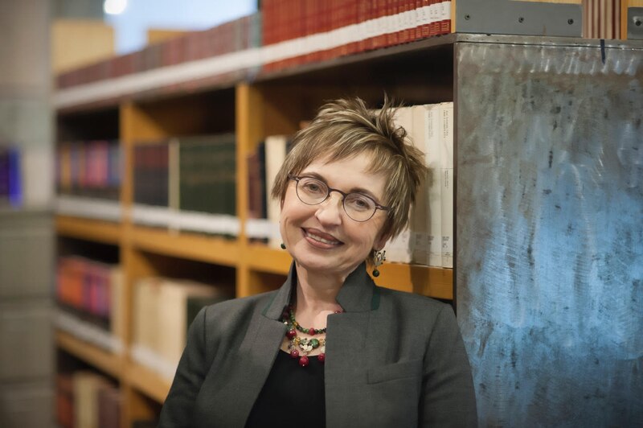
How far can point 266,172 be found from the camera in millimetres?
2574

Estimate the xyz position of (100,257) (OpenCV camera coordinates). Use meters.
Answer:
(-1.18, 0.23, 4.57)

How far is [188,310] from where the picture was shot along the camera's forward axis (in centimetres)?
311

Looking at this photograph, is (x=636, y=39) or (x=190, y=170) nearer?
(x=636, y=39)

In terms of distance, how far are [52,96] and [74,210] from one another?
27.5 inches

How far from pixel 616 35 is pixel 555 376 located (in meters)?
0.76

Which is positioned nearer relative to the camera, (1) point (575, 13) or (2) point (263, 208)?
(1) point (575, 13)

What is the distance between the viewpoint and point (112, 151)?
3828 mm

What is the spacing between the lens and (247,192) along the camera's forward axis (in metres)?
2.69

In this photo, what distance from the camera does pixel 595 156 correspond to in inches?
72.8

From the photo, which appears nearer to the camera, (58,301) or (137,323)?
(137,323)

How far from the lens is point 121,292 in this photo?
147 inches

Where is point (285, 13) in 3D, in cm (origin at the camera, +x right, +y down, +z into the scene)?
(-10, -58, 246)

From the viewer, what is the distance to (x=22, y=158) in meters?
4.64

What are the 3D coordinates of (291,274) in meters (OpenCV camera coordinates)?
(-0.06, 0.13, 1.80)

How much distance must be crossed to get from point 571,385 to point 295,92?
134cm

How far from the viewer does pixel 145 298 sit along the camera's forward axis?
349 centimetres

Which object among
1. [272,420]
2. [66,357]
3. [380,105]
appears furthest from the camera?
[66,357]

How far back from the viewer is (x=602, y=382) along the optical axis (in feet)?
6.16

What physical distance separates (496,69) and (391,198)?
0.35m

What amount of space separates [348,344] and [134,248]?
7.00 ft

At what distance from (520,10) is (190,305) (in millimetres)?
1748

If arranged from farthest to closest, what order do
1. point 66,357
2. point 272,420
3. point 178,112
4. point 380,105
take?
1. point 66,357
2. point 178,112
3. point 380,105
4. point 272,420
